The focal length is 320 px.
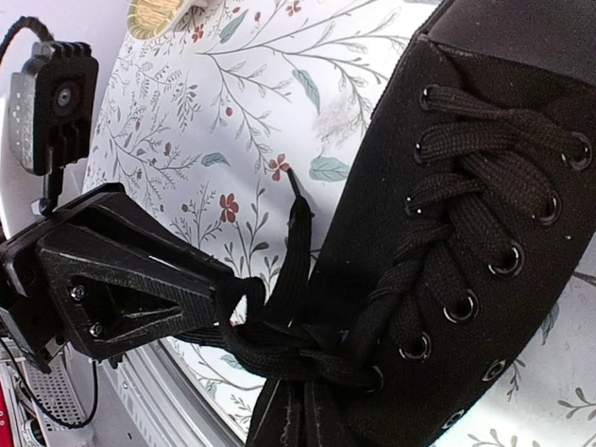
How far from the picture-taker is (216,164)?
20.6 centimetres

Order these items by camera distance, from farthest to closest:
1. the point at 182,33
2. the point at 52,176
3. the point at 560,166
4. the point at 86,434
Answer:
1. the point at 86,434
2. the point at 182,33
3. the point at 52,176
4. the point at 560,166

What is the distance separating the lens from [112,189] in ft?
0.54

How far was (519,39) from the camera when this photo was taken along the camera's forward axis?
64mm

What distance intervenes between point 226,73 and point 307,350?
0.19 metres

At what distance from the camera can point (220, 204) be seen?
0.20 meters

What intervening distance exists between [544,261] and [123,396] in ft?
1.40

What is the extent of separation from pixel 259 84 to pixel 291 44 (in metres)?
0.03

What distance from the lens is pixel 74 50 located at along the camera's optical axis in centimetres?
9.4

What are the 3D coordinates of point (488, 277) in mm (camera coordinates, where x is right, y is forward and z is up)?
(45, 67, -13)

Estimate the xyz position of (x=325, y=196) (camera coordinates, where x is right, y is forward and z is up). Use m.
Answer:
(0.013, 0.154, 0.013)

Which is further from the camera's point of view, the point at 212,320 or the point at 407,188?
the point at 212,320

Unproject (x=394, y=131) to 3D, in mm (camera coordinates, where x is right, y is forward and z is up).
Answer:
(32, 99, 30)

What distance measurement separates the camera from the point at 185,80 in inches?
9.42

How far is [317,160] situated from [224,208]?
0.07 metres

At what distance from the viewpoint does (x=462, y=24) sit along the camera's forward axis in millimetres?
78

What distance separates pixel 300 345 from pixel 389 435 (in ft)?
0.12

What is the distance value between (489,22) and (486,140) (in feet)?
0.13

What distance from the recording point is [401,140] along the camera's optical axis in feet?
0.32

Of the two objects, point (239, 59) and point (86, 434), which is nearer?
point (239, 59)

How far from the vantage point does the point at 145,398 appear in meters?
0.28

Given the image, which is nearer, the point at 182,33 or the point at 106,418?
the point at 182,33

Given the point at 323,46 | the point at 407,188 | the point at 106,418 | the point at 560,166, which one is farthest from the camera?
the point at 106,418
